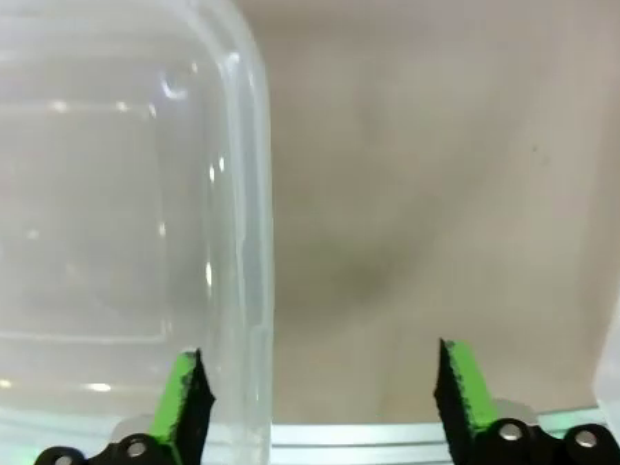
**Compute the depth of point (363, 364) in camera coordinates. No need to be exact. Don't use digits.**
ten inches

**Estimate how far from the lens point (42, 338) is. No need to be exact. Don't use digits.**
nine inches

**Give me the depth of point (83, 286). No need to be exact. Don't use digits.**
nine inches

